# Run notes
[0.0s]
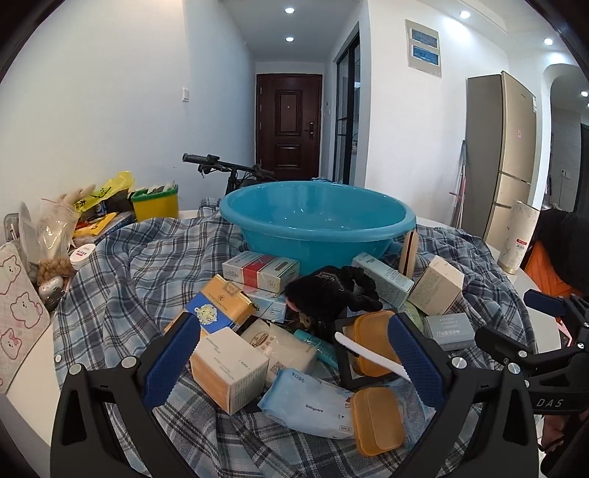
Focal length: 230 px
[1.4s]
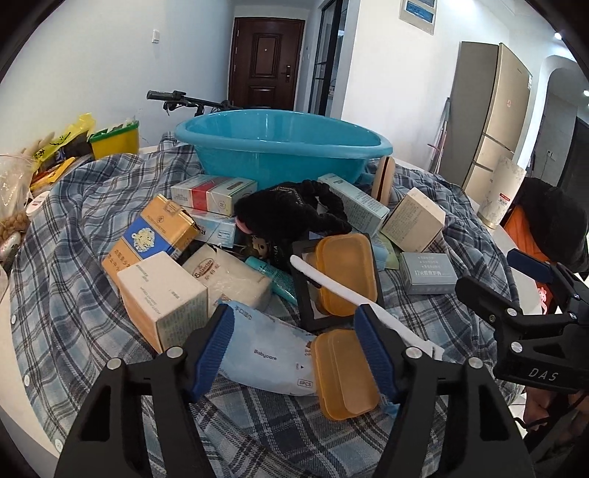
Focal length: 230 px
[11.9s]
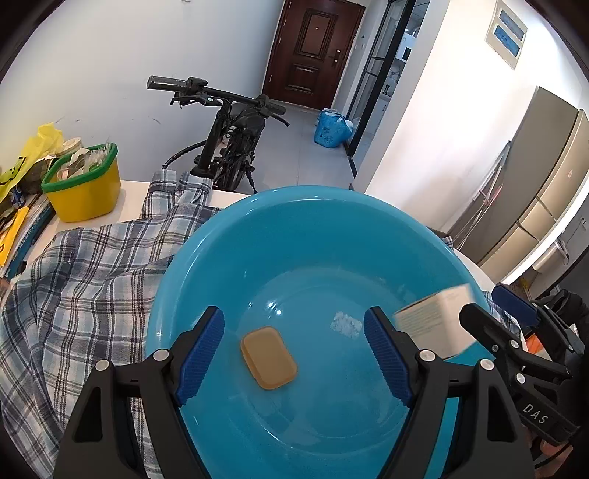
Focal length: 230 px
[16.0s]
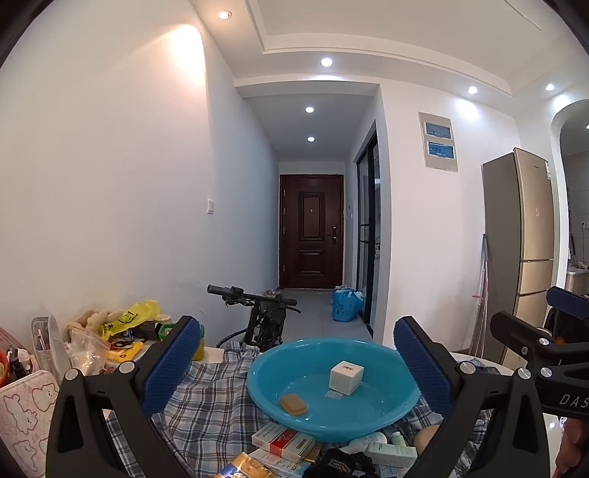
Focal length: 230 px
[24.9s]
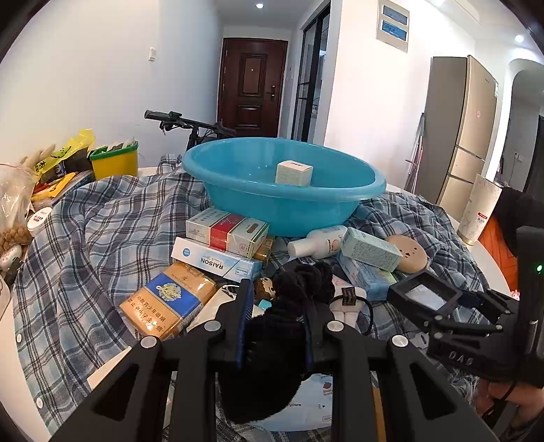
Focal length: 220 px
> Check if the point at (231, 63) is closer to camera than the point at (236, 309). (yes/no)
no
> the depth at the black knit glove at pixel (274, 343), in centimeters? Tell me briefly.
About 7.9 centimeters.
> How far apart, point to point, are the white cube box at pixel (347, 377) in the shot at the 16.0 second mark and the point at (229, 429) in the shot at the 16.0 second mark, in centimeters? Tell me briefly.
Roughly 27.7 centimeters.
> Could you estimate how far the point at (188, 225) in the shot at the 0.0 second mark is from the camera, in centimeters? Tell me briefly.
52.3 centimeters or so.
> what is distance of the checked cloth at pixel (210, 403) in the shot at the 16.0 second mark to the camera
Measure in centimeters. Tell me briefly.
Roughly 39.4 centimeters from the viewpoint.
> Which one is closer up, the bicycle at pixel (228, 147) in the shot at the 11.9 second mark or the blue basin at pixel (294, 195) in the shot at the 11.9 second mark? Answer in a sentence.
The blue basin is closer to the camera.
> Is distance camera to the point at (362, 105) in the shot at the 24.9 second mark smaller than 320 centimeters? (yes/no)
yes
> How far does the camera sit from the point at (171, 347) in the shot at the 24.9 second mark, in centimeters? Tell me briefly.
About 6.5 centimeters from the camera.
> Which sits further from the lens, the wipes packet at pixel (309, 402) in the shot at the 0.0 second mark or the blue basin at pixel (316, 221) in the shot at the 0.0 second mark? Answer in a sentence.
My answer is the blue basin.
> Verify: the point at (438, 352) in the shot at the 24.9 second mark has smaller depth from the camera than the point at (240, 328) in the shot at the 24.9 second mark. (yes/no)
no
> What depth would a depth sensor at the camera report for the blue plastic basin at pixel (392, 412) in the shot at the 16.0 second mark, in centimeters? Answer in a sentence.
Its depth is about 25.8 centimeters.
